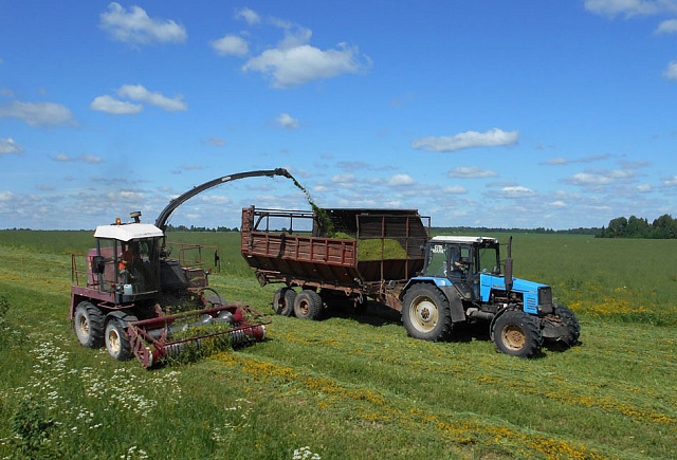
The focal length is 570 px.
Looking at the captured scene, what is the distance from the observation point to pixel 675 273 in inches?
1159

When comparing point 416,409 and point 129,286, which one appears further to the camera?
point 129,286

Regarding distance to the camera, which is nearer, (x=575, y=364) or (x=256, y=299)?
(x=575, y=364)

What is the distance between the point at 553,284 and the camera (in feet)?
69.7

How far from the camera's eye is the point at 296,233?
16.0 m

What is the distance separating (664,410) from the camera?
7.55 m

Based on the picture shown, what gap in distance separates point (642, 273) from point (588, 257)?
1441cm

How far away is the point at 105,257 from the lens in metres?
11.2

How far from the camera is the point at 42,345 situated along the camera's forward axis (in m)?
10.3

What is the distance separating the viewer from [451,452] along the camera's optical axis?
609cm

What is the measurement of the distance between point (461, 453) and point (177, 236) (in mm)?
9815

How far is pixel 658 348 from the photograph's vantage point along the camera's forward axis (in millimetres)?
11391

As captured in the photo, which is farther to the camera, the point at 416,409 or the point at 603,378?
the point at 603,378

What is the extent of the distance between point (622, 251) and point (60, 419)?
55.2m

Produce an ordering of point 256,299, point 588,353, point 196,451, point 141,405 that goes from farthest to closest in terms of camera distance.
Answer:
point 256,299
point 588,353
point 141,405
point 196,451

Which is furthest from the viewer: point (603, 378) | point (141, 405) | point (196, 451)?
point (603, 378)

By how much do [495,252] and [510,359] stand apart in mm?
2694

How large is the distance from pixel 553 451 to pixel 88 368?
22.8 feet

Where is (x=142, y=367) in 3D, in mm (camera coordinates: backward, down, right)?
(-9531, 2308, -3293)

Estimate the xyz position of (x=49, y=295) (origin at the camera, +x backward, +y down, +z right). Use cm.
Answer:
(-1742, 201, -888)

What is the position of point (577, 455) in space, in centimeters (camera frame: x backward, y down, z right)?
(-598, 237, 251)

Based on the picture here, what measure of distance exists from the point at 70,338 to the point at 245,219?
5714 mm

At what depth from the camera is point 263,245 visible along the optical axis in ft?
50.4
